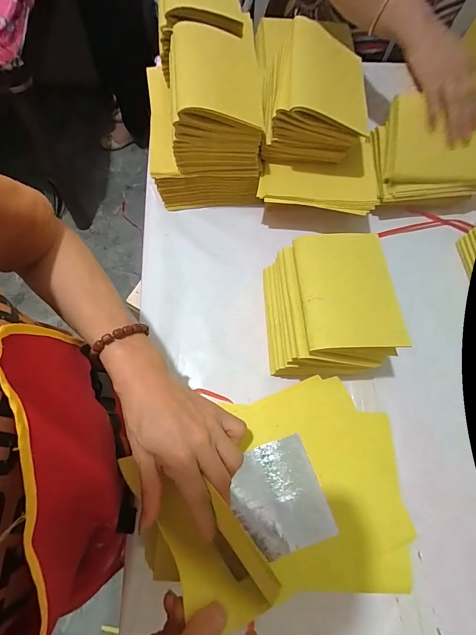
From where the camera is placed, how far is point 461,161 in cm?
51.9

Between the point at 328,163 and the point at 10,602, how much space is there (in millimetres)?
574

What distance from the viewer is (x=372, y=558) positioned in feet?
0.962

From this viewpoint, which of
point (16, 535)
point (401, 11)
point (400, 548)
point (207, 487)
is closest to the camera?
point (16, 535)

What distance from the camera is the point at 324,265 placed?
39.9 cm

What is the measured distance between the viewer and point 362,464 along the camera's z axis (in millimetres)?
321

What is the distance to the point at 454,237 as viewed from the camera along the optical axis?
57.7 cm

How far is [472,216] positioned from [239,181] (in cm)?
41.9

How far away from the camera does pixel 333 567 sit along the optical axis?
0.944 ft

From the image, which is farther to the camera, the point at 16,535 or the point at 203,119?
the point at 203,119

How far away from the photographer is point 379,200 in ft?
1.771

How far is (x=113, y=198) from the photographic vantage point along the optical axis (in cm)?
175.3

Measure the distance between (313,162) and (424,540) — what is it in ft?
1.703

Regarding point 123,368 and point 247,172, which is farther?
point 247,172

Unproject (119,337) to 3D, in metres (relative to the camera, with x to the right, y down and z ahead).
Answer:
(-0.103, 0.018, 0.269)

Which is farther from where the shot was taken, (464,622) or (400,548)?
(464,622)

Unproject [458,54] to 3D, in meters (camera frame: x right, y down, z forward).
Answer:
(0.316, -0.382, 0.515)

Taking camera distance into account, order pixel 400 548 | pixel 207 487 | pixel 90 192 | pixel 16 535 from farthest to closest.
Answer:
pixel 90 192
pixel 400 548
pixel 207 487
pixel 16 535

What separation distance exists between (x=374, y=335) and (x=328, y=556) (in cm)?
21.4

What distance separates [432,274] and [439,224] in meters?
0.085

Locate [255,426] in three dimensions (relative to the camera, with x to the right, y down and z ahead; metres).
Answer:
(0.015, 0.110, 0.325)

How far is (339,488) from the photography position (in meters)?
0.312

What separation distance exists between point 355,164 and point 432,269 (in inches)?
9.44
